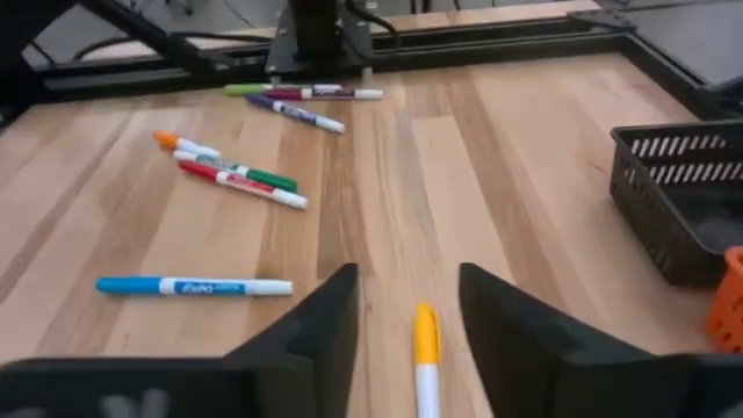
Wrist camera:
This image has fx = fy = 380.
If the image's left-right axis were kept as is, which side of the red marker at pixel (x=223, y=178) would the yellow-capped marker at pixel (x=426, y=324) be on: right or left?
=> Right
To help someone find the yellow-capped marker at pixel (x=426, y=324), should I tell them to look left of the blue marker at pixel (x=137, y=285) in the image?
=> No
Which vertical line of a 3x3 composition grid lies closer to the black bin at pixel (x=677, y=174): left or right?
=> Right
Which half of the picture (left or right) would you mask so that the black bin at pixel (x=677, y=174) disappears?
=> Right
